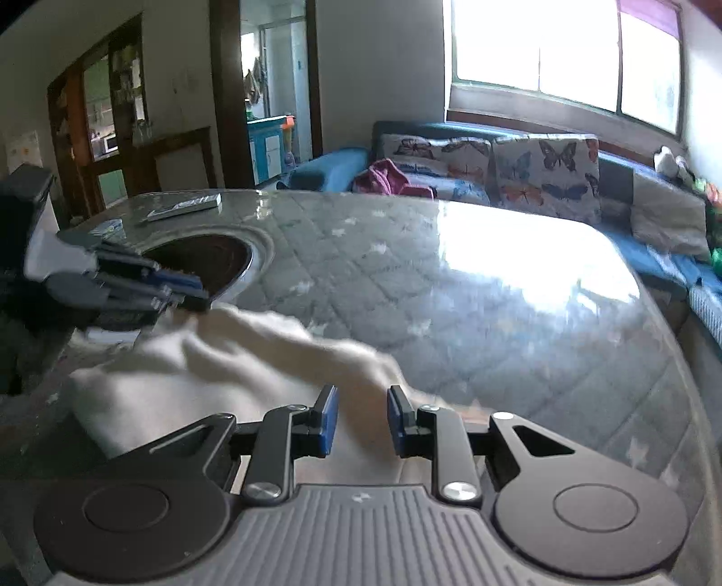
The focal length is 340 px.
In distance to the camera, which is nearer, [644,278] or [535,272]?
[535,272]

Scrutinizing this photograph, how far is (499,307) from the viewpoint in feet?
0.930

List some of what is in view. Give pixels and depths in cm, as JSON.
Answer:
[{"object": "remote", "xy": [185, 208], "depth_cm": 56.0}]

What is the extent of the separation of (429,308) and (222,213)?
42.2 centimetres

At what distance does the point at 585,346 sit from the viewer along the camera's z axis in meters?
0.235

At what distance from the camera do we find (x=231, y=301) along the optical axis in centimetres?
30.4

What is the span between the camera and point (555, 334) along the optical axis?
9.86 inches

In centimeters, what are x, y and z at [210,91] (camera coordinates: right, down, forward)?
(-110.3, -162.9, 189.8)

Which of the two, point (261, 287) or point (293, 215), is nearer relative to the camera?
point (261, 287)

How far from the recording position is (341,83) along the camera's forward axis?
1712 mm

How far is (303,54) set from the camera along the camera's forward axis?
10.559 feet

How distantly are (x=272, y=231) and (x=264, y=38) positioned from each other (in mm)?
4160

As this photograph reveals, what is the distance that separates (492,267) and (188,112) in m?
2.687

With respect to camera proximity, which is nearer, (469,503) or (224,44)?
(469,503)

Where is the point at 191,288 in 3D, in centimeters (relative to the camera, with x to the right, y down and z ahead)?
(-13.5, -1.9, 24.5)

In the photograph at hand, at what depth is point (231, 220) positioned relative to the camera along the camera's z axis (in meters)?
0.497

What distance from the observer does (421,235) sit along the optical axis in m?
0.415

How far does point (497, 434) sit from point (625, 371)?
22.1cm
